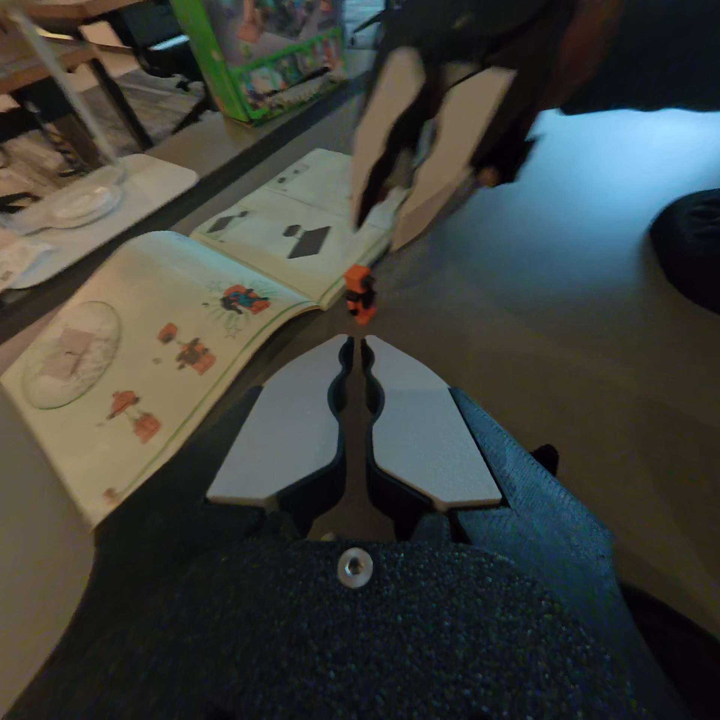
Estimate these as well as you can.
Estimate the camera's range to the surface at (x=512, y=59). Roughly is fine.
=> 0.14 meters
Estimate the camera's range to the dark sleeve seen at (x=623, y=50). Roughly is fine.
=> 0.19 meters
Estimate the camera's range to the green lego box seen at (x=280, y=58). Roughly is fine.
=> 0.41 meters
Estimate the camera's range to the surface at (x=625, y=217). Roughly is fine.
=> 0.25 meters
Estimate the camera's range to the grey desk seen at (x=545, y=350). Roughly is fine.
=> 0.19 meters
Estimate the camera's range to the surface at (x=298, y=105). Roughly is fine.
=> 0.45 meters
